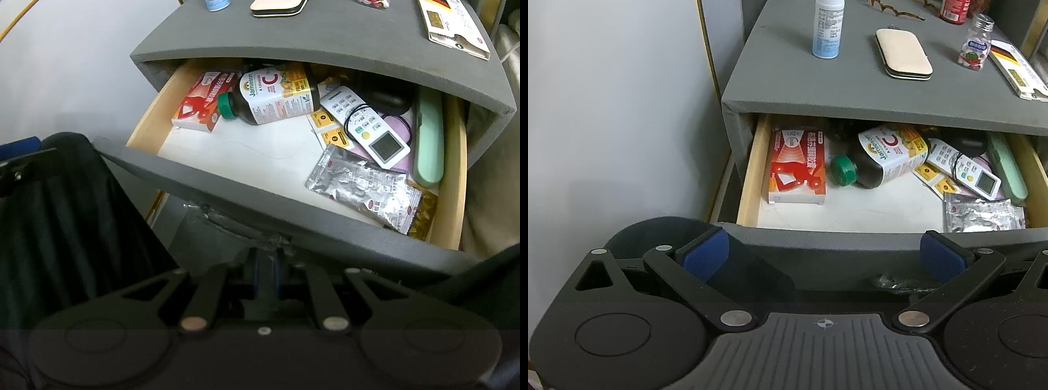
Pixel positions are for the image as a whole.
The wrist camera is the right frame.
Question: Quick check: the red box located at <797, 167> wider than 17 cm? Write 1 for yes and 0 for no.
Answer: 0

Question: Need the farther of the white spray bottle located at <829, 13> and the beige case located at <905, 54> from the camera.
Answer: the beige case

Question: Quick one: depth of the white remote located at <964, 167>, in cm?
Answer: 42.7 cm

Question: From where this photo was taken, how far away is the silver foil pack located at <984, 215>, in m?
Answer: 0.386 m

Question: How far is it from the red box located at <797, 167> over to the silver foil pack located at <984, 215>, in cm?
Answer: 27.6 cm

